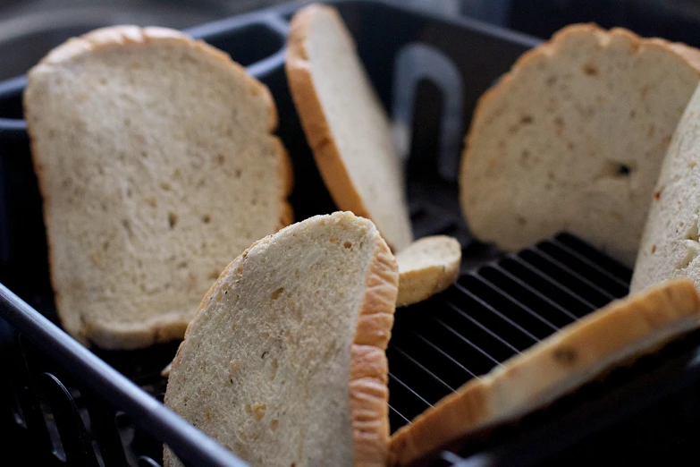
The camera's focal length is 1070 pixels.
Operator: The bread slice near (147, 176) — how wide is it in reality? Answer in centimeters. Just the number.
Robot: 10.1
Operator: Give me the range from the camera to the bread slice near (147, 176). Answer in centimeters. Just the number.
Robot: 42.3
